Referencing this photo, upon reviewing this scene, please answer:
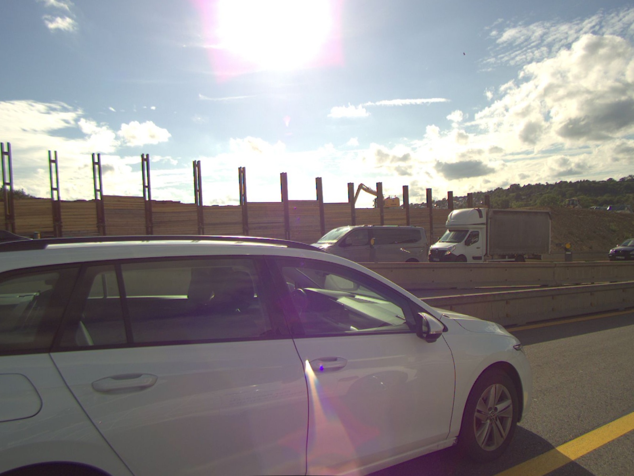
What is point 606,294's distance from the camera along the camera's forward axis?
31.0ft

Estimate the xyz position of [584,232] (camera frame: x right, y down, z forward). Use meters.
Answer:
(27.56, -0.56, 41.55)

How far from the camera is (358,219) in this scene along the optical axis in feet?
103

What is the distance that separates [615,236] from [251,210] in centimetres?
4098

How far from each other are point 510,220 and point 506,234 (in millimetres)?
788

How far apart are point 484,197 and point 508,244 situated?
21.0 meters

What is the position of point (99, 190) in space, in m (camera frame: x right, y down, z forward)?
(-11.88, -2.50, 20.80)

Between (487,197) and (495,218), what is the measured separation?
21.6 meters

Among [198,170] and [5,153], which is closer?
[5,153]

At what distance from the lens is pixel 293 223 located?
27884 millimetres

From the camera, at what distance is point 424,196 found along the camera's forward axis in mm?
36441

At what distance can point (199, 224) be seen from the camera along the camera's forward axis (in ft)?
78.4

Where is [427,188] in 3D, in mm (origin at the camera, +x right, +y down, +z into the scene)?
(10088, -4372, 36318)

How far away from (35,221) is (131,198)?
4699 millimetres

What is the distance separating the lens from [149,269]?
1.85m

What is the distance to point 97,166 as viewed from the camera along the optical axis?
20639 millimetres

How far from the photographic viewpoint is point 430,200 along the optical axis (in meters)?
36.6

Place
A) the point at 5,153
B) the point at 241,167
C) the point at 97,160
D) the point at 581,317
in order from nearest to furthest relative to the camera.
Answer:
1. the point at 581,317
2. the point at 5,153
3. the point at 97,160
4. the point at 241,167

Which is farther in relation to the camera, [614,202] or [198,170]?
[614,202]

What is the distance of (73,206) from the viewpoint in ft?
65.9

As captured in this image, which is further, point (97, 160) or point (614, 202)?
point (614, 202)

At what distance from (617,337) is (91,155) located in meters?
22.8

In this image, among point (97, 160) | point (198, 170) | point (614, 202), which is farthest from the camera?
point (614, 202)
